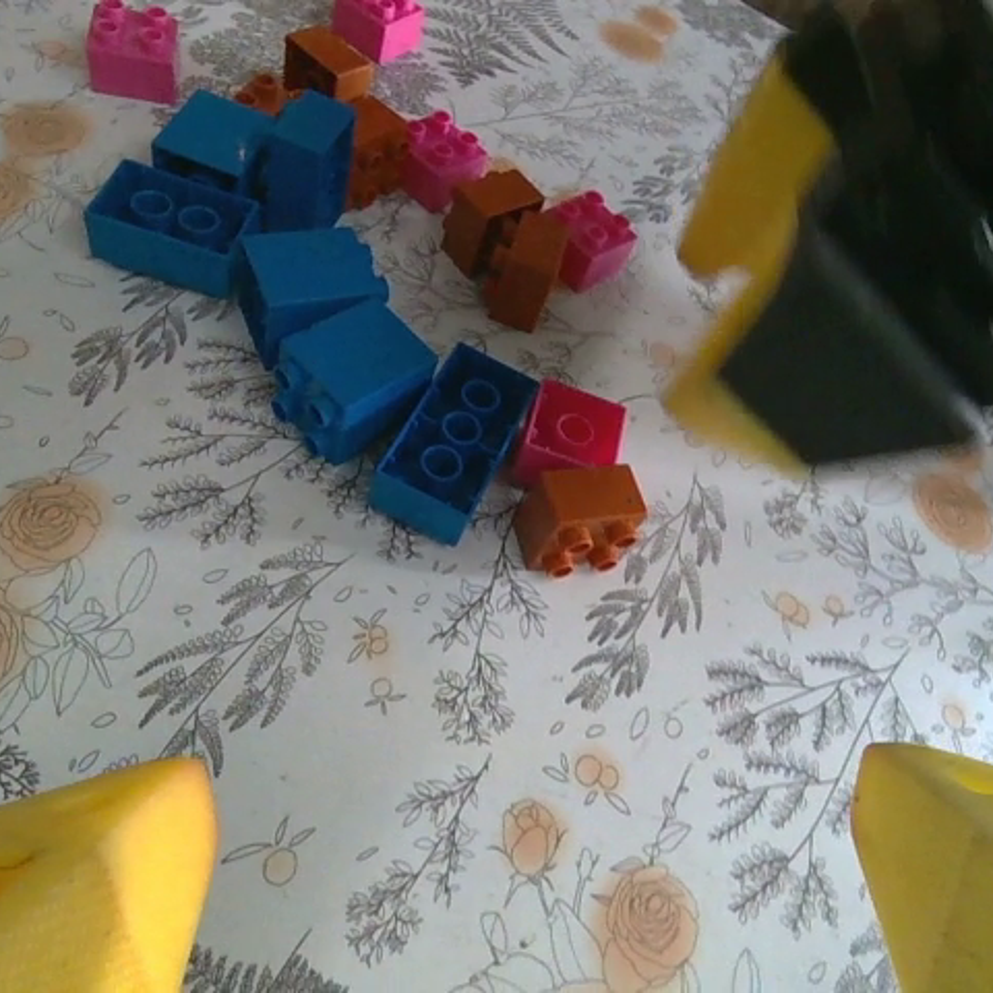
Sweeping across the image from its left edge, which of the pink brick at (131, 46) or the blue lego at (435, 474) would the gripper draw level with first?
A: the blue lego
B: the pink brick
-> B
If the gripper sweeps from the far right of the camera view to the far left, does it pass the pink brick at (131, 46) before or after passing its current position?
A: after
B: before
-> A
